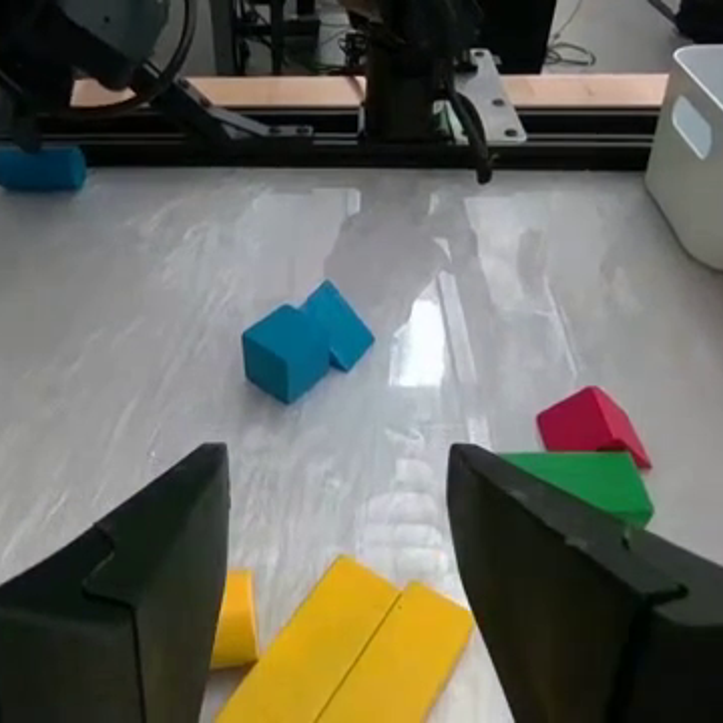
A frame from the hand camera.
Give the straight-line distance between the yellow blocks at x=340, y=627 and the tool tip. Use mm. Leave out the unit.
126
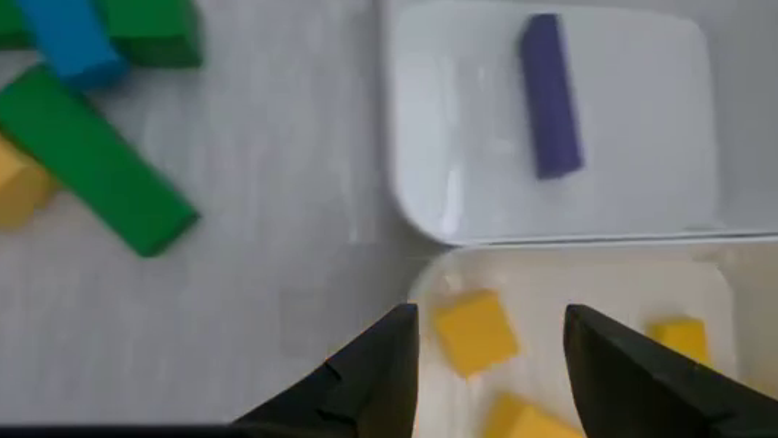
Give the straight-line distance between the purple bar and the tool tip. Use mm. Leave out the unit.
161
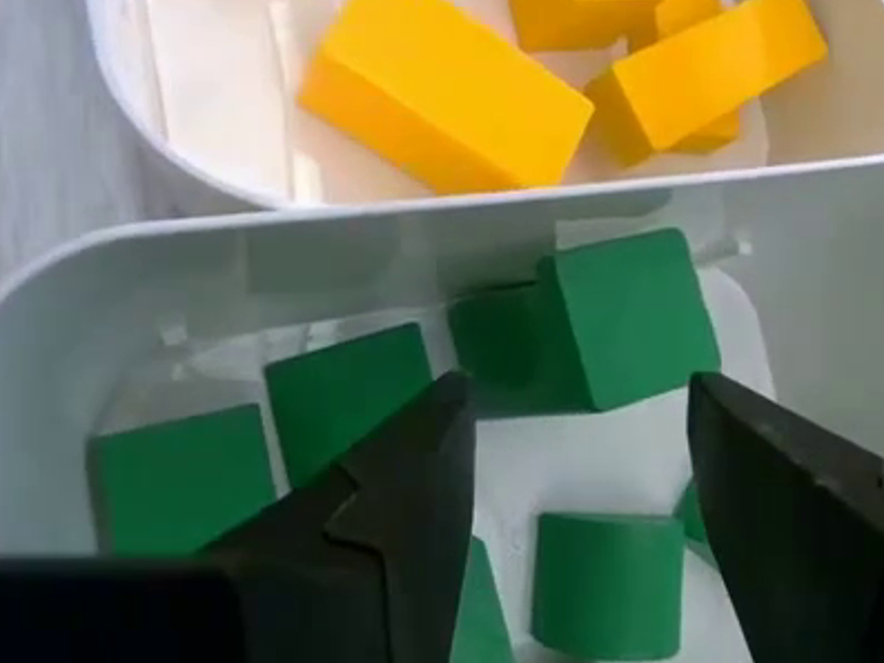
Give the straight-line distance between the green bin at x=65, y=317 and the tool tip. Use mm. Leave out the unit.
74
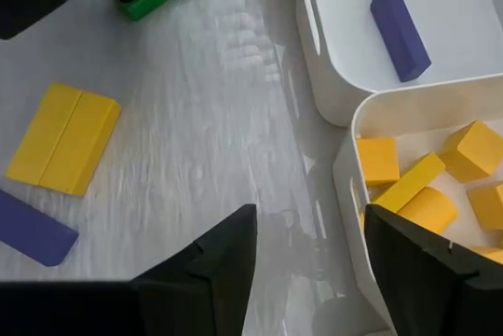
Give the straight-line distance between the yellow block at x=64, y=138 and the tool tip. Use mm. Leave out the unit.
202
